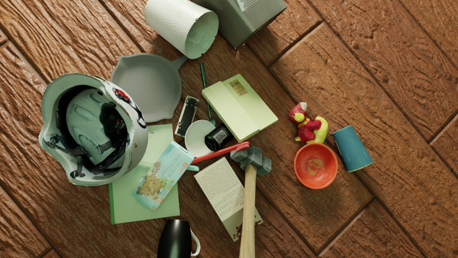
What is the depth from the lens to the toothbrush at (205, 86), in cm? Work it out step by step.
Edge pixels: (200, 62), (213, 124)
Real size parallel to the image plane ≈ 18.1 cm
Size in the image = √((213 - 200)² + (124 - 62)²) = 63 px
Focal length ≈ 330 px
Distance from the camera = focal length × real size / size in the image = 330 × 18.1 / 63 = 94.8 cm
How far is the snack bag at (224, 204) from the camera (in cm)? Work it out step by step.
Edge pixels: (200, 170), (240, 237)
Real size parallel to the image plane ≈ 20.8 cm
Size in the image = √((240 - 200)² + (237 - 170)²) = 78 px
Distance from the camera = focal length × real size / size in the image = 330 × 20.8 / 78 = 88.0 cm
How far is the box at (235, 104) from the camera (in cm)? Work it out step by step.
Edge pixels: (219, 81), (258, 132)
Real size parallel to the image plane ≈ 17.5 cm
Size in the image = √((258 - 219)² + (132 - 81)²) = 64 px
Distance from the camera = focal length × real size / size in the image = 330 × 17.5 / 64 = 90.2 cm
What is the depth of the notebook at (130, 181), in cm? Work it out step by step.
Edge pixels: (149, 125), (149, 219)
Real size parallel to the image plane ≈ 25.3 cm
Size in the image = 219 - 125 = 94 px
Distance from the camera = focal length × real size / size in the image = 330 × 25.3 / 94 = 88.8 cm
